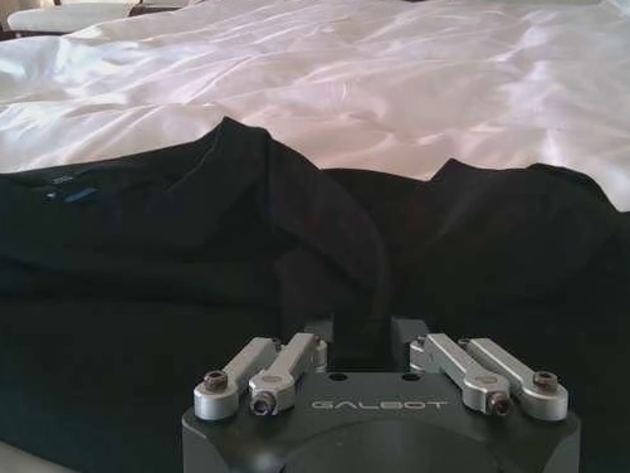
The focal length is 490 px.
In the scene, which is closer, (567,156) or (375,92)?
(567,156)

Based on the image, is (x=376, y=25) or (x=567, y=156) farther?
(x=376, y=25)

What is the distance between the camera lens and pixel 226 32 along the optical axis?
96.9cm

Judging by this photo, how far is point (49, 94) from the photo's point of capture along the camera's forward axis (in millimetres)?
646

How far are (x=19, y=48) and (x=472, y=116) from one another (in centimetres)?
67.8

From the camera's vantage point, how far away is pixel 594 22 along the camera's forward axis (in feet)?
2.994

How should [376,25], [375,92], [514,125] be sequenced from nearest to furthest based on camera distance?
1. [514,125]
2. [375,92]
3. [376,25]

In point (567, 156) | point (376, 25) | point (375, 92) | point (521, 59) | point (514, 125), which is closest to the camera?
point (567, 156)

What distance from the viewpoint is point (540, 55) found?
68.1 cm

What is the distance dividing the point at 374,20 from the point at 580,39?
1.412ft

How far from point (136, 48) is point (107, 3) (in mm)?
3485

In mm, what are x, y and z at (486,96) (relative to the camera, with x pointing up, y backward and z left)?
(165, -565, -202)

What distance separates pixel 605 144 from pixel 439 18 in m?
0.733

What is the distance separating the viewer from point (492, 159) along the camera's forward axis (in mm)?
403

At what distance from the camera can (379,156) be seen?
0.413 metres

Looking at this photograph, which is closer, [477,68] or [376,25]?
[477,68]

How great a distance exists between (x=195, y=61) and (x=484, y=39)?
479 millimetres

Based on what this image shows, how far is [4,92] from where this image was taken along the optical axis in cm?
66.5

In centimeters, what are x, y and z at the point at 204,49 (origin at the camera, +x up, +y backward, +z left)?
(31.1, -81.6, 18.3)

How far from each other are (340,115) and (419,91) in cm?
11.5

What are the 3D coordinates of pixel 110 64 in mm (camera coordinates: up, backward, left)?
(264, -758, 313)

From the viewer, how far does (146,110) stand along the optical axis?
0.513m

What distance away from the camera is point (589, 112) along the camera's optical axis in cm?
48.8
